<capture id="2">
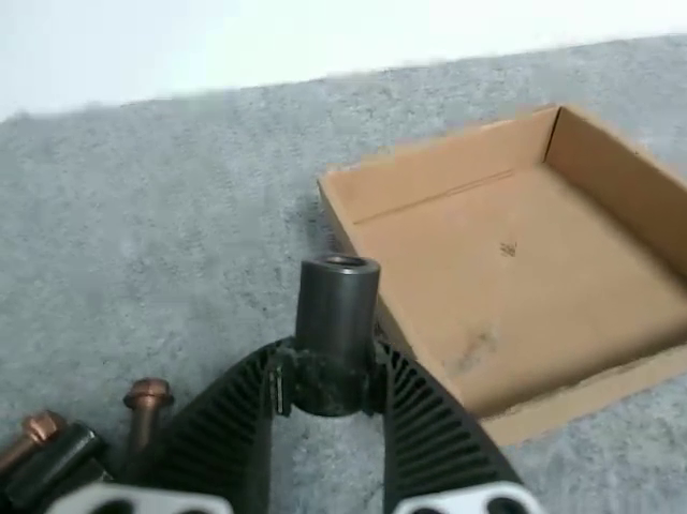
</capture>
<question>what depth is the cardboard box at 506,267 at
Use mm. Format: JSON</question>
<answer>{"value_mm": 250}</answer>
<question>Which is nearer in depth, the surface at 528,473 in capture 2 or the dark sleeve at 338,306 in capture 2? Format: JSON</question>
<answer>{"value": "dark sleeve at 338,306 in capture 2"}</answer>
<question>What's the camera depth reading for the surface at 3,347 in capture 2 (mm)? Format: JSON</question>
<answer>{"value_mm": 244}</answer>
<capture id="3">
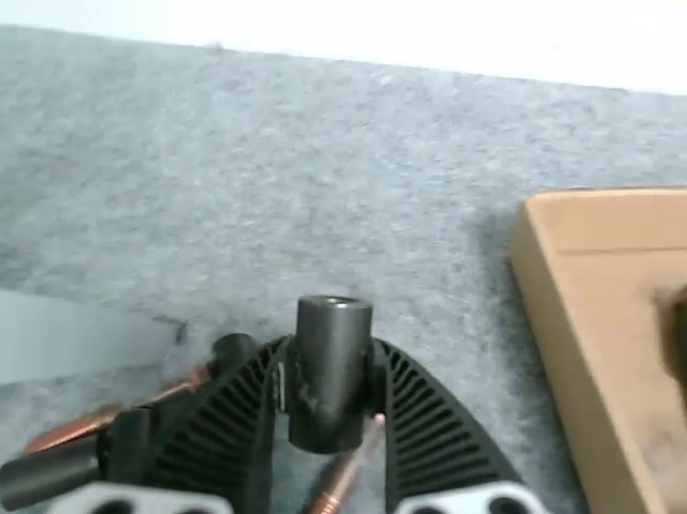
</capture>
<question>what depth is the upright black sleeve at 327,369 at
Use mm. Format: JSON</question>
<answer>{"value_mm": 115}</answer>
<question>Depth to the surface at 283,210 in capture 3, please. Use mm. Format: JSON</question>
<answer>{"value_mm": 284}</answer>
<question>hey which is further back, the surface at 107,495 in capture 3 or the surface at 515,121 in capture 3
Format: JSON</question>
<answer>{"value": "surface at 515,121 in capture 3"}</answer>
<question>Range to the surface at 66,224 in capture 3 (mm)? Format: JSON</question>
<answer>{"value_mm": 276}</answer>
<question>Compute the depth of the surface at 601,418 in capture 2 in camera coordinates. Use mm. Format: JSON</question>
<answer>{"value_mm": 192}</answer>
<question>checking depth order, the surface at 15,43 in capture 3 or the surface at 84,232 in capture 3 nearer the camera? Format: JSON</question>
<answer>{"value": "surface at 84,232 in capture 3"}</answer>
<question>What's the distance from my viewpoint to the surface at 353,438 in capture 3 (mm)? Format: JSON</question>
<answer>{"value_mm": 119}</answer>
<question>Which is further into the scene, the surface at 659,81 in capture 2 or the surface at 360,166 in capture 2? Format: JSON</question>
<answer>{"value": "surface at 659,81 in capture 2"}</answer>
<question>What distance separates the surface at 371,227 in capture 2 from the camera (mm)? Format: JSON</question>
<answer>{"value_mm": 280}</answer>
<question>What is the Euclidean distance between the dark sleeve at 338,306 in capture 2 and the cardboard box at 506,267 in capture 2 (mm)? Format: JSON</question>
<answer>{"value_mm": 161}</answer>
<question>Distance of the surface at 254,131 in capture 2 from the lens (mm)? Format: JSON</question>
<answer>{"value_mm": 370}</answer>
